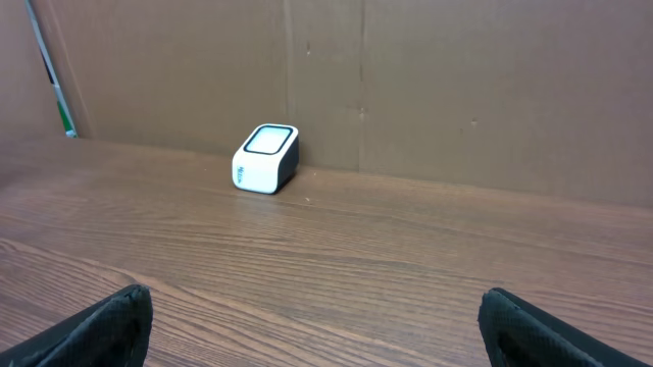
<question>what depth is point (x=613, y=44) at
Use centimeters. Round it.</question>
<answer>45 cm.</answer>
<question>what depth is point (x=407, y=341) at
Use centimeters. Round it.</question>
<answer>30 cm.</answer>
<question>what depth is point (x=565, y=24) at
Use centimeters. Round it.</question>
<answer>46 cm.</answer>
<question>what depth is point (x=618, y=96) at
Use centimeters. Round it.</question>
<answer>47 cm.</answer>
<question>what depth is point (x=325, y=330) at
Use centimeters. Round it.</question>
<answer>31 cm.</answer>
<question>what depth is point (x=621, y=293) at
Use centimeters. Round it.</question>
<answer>35 cm.</answer>
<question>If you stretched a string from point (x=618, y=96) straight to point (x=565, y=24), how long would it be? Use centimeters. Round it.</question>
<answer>13 cm.</answer>
